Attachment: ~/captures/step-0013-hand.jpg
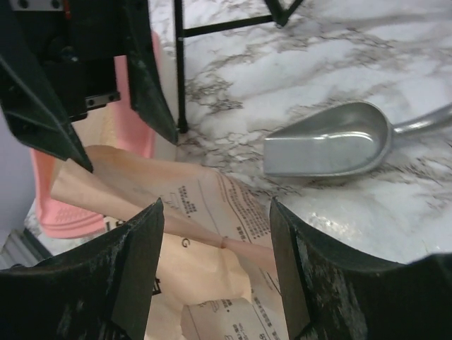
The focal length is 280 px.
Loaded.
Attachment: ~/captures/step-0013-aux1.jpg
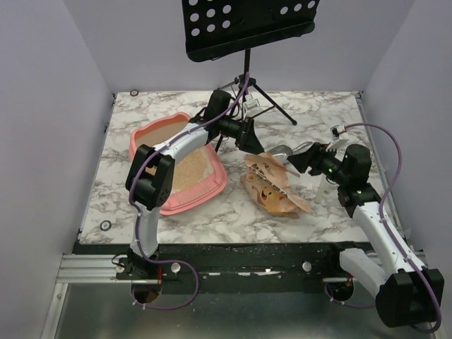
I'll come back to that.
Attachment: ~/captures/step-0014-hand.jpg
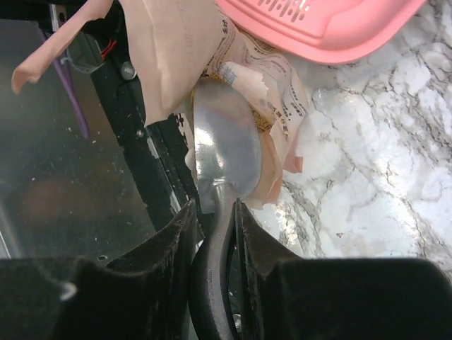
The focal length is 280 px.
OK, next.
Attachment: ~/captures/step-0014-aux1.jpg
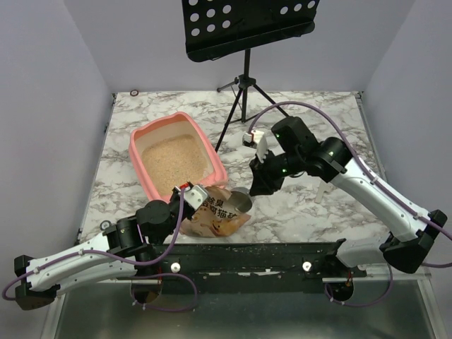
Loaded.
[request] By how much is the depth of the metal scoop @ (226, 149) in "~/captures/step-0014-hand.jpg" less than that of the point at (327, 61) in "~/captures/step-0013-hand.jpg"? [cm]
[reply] 21.3 cm.
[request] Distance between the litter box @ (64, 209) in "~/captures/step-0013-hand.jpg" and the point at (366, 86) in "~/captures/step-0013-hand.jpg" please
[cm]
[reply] 47.1 cm.
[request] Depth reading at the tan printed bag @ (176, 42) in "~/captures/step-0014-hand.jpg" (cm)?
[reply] 15.2 cm.
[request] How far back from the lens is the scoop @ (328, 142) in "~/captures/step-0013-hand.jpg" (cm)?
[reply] 33.0 cm.
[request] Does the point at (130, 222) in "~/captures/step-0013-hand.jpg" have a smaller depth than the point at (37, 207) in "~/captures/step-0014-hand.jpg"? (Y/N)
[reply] Y.
